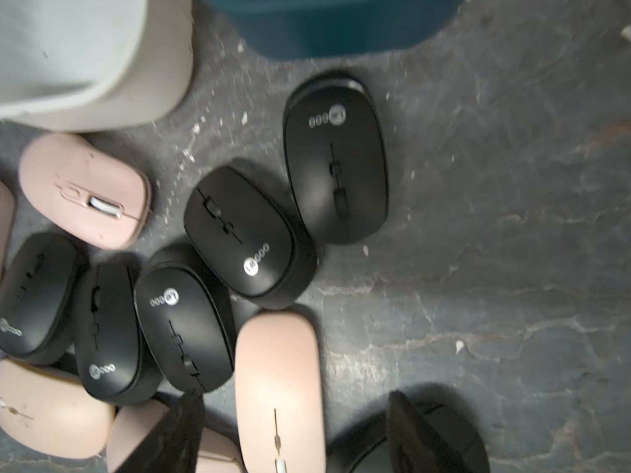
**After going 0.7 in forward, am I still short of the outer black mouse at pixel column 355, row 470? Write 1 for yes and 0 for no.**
1

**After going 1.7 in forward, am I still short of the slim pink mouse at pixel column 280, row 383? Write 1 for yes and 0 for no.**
1

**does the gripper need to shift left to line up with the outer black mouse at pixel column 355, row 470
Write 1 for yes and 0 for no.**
0

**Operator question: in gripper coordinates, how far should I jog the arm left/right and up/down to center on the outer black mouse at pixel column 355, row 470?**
Right: 1.3 in and down: 4.0 in

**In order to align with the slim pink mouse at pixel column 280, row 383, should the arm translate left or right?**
Left

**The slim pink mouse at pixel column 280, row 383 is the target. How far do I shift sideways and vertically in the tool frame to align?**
Left: 0.5 in and down: 2.6 in

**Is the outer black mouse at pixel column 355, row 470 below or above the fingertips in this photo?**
Below

